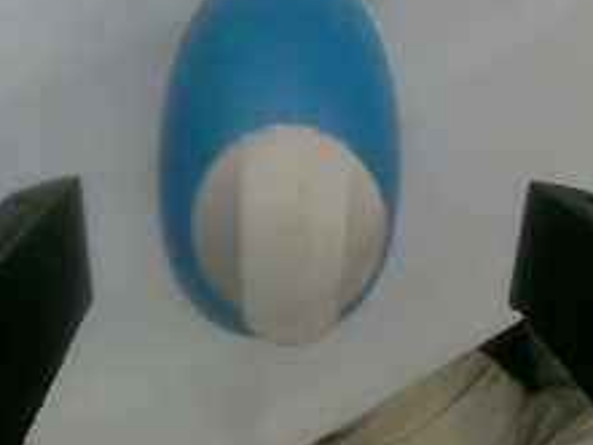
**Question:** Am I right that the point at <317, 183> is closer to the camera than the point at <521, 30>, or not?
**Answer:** Yes.

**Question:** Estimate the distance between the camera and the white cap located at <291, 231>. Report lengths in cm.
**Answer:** It's roughly 9.1 cm from the lens.

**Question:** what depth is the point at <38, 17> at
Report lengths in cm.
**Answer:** Roughly 25.6 cm.

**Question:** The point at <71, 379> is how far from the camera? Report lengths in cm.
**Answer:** Approximately 30.2 cm.

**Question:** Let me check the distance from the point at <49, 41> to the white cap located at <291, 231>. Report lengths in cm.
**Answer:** approx 22.1 cm

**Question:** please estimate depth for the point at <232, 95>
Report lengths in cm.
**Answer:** About 11.1 cm.

